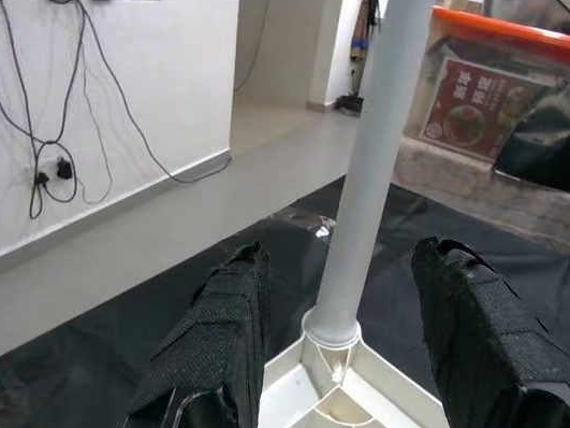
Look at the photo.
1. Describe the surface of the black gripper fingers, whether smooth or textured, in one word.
Textured
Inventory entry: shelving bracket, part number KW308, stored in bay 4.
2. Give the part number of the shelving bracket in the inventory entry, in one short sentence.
The part number of the shelving bracket is KW308.
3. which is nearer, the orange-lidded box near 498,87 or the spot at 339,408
The spot at 339,408.
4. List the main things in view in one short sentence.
There is a pale pole in a white corner piece, black sheeting on the floor, black cables by a wall, a clear box with an orange lid, and two black gripper fingers.
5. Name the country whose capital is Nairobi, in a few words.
It is Kenya.
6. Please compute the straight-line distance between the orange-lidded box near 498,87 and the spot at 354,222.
About 75.8 cm.
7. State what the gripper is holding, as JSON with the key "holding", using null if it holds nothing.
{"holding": null}
